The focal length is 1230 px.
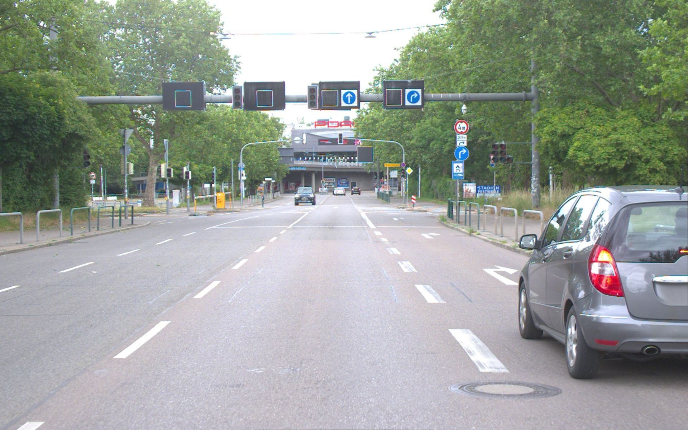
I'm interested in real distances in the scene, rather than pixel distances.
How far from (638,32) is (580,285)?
3747 centimetres

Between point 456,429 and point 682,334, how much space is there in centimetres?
207

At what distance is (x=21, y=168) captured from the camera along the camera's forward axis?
48493 mm

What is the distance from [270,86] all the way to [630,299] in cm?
4566

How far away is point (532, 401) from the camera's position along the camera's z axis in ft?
29.1

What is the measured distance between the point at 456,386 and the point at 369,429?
1.89 meters

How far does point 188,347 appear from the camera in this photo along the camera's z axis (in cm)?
1169

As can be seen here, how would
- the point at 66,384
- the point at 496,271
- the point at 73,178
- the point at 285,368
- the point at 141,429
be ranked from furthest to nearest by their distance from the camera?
the point at 73,178
the point at 496,271
the point at 285,368
the point at 66,384
the point at 141,429

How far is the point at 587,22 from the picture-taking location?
49987 mm

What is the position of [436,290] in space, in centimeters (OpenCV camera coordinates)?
(138, 115, 1783)

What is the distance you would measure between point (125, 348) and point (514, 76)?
48536 millimetres

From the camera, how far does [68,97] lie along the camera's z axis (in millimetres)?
46539

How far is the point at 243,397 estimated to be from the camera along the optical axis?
9.01 metres

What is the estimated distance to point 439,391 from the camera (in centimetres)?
935

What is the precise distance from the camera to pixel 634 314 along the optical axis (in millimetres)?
8855

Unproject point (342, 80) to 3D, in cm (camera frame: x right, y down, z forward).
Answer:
(2, -567, 5386)

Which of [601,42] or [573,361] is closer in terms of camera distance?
[573,361]

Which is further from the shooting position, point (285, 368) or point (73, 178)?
point (73, 178)

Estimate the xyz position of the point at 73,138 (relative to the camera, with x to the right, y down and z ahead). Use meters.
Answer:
(-11.20, -3.01, 51.27)

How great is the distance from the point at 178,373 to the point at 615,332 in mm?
3558

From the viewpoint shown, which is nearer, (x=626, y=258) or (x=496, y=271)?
(x=626, y=258)

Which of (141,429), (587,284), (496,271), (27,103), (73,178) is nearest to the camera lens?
(141,429)

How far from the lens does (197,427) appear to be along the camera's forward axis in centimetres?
794
